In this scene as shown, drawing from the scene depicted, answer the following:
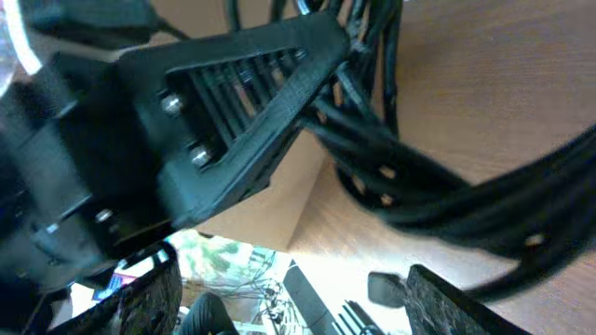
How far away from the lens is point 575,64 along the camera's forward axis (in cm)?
41.5

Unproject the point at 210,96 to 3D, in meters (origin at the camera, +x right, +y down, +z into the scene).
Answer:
(-0.031, -0.026, 0.110)

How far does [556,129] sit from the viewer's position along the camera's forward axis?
407 mm

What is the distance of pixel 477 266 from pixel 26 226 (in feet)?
1.65

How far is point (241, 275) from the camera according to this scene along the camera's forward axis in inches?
96.06

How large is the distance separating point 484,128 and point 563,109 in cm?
10.7

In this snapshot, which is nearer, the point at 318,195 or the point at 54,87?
the point at 54,87

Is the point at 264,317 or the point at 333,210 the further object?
the point at 264,317

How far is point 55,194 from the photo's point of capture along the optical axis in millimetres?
91

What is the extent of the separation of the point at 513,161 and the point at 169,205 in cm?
49.6

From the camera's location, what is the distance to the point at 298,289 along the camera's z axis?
2.14 metres

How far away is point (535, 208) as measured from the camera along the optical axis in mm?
83

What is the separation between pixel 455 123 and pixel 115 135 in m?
0.58

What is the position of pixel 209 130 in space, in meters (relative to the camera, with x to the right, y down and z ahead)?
(-0.031, -0.013, 0.109)

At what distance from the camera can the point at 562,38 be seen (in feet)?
1.45

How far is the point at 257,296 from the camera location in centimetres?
251.4

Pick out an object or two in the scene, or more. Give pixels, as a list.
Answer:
- cables [438,205]

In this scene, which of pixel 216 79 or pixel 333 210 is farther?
pixel 333 210
